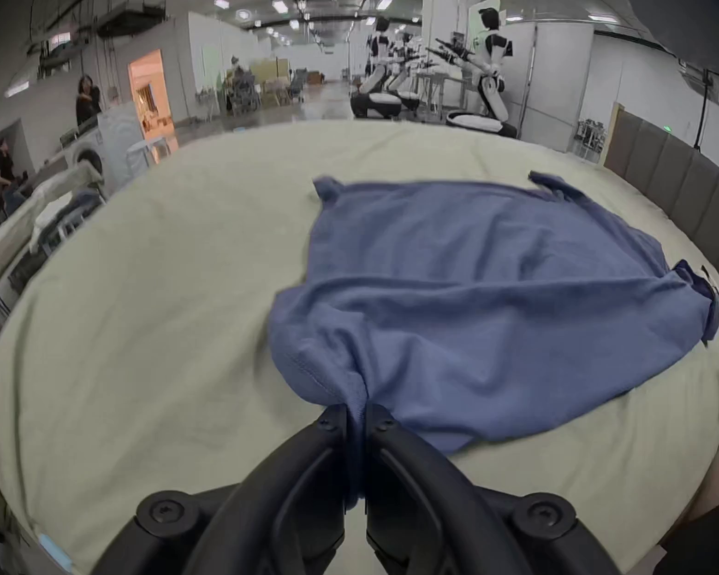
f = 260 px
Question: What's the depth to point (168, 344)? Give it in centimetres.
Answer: 17.3 cm

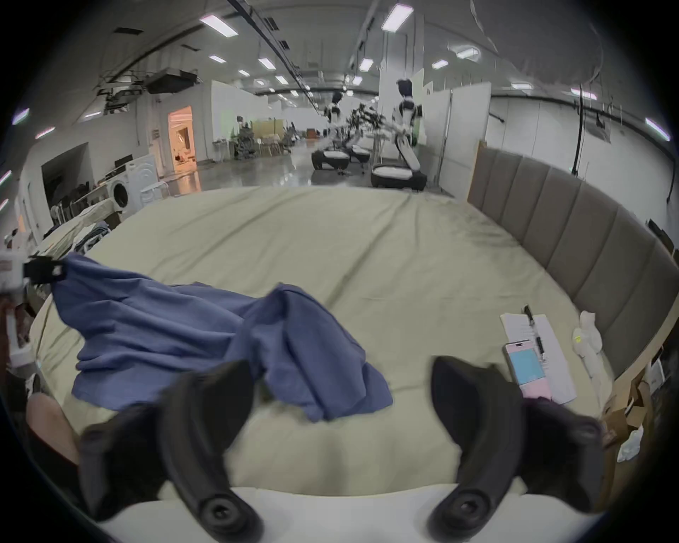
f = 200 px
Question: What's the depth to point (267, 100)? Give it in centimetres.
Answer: 544.9 cm

